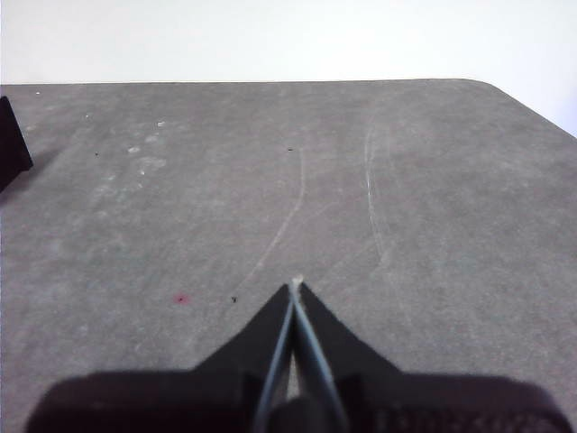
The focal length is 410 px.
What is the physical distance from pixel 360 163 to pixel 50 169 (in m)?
0.338

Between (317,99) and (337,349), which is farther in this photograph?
(317,99)

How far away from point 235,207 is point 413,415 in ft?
1.105

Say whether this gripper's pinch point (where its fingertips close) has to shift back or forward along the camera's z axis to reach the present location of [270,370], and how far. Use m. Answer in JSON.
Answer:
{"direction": "back", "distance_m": 0.053}

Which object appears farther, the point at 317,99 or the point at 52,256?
the point at 317,99

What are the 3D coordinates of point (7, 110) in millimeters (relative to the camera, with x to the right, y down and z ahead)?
(-291, -106, 411)

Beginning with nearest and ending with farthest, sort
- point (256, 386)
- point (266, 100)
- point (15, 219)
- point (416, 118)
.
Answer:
point (256, 386)
point (15, 219)
point (416, 118)
point (266, 100)

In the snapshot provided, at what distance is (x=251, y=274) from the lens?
0.306m

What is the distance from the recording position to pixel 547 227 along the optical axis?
0.361 m

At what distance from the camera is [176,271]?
1.008 ft

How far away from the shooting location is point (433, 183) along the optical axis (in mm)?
424

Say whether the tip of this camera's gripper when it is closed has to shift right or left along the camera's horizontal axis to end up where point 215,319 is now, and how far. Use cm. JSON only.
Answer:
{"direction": "left", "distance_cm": 5.3}

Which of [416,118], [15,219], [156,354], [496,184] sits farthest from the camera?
[416,118]

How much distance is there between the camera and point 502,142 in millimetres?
513

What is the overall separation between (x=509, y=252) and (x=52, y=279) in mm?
353

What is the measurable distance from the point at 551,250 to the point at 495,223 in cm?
4.9

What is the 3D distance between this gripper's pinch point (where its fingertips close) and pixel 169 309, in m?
0.170

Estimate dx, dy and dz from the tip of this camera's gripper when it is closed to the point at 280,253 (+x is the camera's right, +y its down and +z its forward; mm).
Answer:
(-12, 5, 193)

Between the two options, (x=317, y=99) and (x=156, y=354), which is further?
(x=317, y=99)

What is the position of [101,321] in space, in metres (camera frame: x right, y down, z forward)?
(-0.127, 0.070, 0.267)

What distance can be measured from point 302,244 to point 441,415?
11.22 inches

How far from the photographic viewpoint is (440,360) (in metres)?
0.246

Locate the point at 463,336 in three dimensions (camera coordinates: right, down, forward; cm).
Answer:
(10.7, 7.8, 26.1)

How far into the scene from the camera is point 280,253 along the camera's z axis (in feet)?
1.072

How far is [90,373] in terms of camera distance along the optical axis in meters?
0.235

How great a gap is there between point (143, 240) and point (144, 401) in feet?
1.003

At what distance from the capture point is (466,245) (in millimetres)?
337
